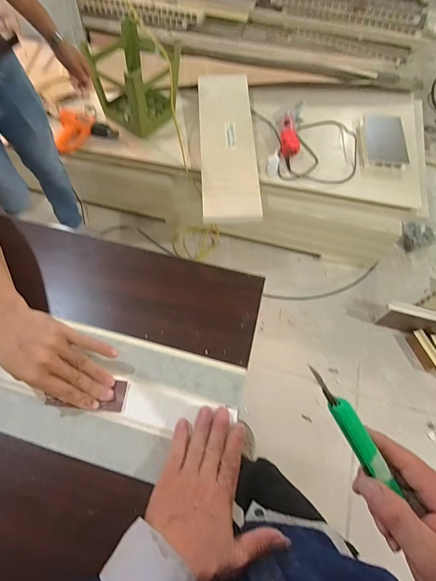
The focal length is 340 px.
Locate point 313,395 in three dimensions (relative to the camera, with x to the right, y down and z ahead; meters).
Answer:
(0.375, 0.423, 1.416)

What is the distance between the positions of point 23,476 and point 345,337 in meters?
1.407

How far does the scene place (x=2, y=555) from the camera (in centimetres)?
34.6

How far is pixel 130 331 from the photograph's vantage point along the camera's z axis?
0.467 metres

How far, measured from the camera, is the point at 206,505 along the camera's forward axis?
35.0 centimetres

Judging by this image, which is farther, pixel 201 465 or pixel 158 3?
pixel 158 3

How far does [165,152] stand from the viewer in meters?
1.434

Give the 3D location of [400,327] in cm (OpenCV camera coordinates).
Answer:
(75.9, 15.7, 152.1)

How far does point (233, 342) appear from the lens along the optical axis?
1.557 feet

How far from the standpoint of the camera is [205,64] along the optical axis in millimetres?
1745

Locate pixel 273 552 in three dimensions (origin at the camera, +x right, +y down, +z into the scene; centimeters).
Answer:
(5.5, 27.1, 36.1)

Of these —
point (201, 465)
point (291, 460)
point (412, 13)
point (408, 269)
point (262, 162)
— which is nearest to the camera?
point (201, 465)

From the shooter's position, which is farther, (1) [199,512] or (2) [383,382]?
(2) [383,382]

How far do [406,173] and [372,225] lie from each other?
0.236 meters

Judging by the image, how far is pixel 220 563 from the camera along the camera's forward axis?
12.96 inches

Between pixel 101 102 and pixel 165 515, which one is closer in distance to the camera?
pixel 165 515

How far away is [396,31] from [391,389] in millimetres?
1869

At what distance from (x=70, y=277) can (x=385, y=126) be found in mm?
1554

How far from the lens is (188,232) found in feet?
5.517

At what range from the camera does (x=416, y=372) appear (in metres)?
1.483

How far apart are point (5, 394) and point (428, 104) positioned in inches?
111.85

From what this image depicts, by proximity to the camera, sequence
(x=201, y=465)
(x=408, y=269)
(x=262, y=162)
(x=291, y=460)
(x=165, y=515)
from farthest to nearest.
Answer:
(x=408, y=269) → (x=262, y=162) → (x=291, y=460) → (x=201, y=465) → (x=165, y=515)

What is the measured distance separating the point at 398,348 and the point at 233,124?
1184 mm
